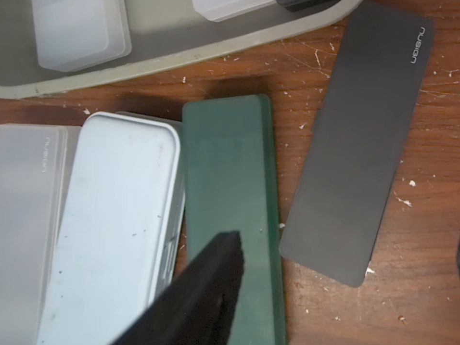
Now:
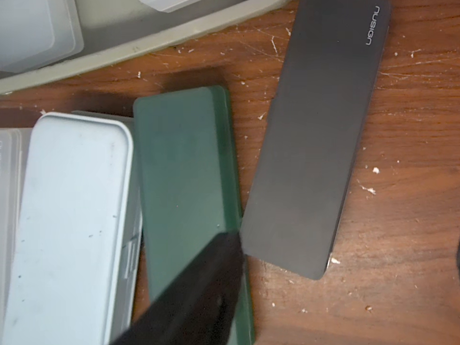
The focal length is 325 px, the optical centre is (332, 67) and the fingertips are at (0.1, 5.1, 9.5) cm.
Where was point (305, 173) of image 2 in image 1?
[348, 183]
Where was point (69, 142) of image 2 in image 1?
[117, 141]
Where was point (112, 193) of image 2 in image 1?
[157, 193]
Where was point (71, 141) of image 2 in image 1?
[120, 141]
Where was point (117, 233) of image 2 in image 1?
[160, 233]
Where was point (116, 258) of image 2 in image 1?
[157, 258]
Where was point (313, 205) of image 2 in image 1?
[355, 214]
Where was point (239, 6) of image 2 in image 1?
[298, 22]
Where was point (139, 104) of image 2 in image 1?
[188, 108]
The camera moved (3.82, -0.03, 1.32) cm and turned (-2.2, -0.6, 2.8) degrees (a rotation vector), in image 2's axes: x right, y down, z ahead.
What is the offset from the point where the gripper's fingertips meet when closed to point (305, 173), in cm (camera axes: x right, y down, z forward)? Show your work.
Match in image 1: (348, 183)
Lens distortion: small
Corrected for the turn = (348, 183) rotated by (2.2, 0.6, -2.8) degrees = (356, 168)
Shift in x = 356 − 305 = 51 px
Pixels from centre = 356 − 332 = 24 px
Depth = (focal length × move right − pixels from centre × move ahead) ÷ shift = (325 × 3.82 − 24 × 1.32) ÷ 51 = (1241.5 − 31.68) ÷ 51 = 1209.82 ÷ 51 = 23.7 cm
Right of the camera ≈ -2.0 cm
Down from the camera ≈ 7.3 cm
Offset = (right, down, depth) − fingertips = (-2.0, 7.3, 23.7) − (0.1, 5.1, 9.5) = (-2.1, 2.2, 14.2) cm
If I closed now, would that point be between the fingertips? no
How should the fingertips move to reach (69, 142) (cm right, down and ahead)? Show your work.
Match in image 1: (117, 141)
Lens distortion: small
Corrected for the turn = (117, 141) rotated by (2.2, 0.6, -2.8) degrees = (127, 138)
Shift in x = 127 − 69 = 58 px
Pixels from centre = 127 − 332 = -205 px
Depth = (focal length × move right − pixels from centre × move ahead) ÷ shift = (325 × 3.82 − (-205) × 1.32) ÷ 58 = (1241.5 − (-270.6)) ÷ 58 = 1512.1 ÷ 58 = 26.1 cm
Right of the camera ≈ -21.4 cm
Down from the camera ≈ 5.6 cm
Offset = (right, down, depth) − fingertips = (-21.4, 5.6, 26.1) − (0.1, 5.1, 9.5) = (-21.5, 0.5, 16.6) cm
If I closed now, would that point be between the fingertips? no
